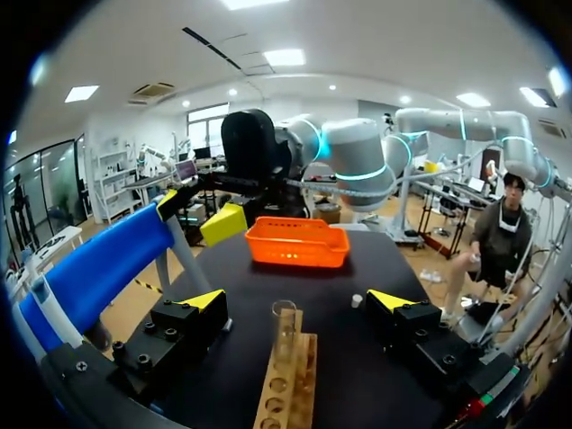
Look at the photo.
Of the two, pixel (293, 126) and pixel (373, 235), which is closest to the camera?
Comparing pixel (293, 126) and pixel (373, 235), the smaller distance from the camera belongs to pixel (293, 126).
depth from camera for pixel (321, 129)
No need to be exact.
Pixel (321, 129) is at a depth of 33 cm.
Camera-wise, pixel (385, 185) or pixel (205, 85), which is closer?
Out of pixel (385, 185) and pixel (205, 85), closest to the camera is pixel (385, 185).
Tell me: pixel (414, 204) or pixel (414, 83), which is nearer the camera?
Comparing pixel (414, 204) with pixel (414, 83), the nearer to the camera is pixel (414, 83).
Based on this photo, what's the distance between pixel (293, 126) and pixel (414, 83)? No need to be exact.
As the crow flies, pixel (293, 126) to pixel (414, 83) is 405 cm.
how far between pixel (414, 204) and pixel (205, 85)
No need to be exact.
The real-world distance between pixel (414, 204) and pixel (205, 85) is approximately 537 cm.
